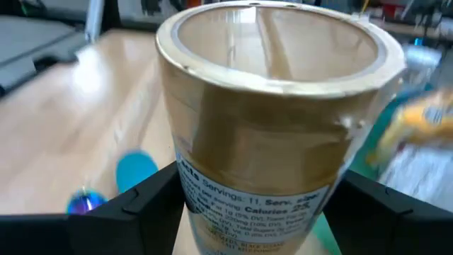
you're the gripper. is the jar at 272,120 less than 3.8 centimeters from your fingertips?
1: No 2: Yes
Answer: 1
